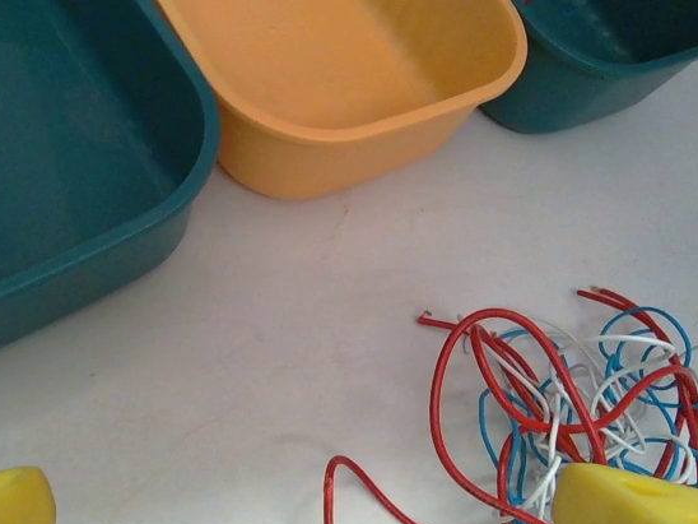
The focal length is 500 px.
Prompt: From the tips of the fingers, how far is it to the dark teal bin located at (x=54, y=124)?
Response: 22.1cm

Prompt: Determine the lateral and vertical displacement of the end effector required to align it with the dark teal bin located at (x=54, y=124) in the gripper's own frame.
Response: 11.7cm left / 4.7cm up

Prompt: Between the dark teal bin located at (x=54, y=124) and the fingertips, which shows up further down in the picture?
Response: the fingertips

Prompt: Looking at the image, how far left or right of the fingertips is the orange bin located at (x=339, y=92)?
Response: 2.2cm right

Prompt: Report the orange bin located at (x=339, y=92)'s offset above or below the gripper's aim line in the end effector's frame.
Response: 5.8cm up

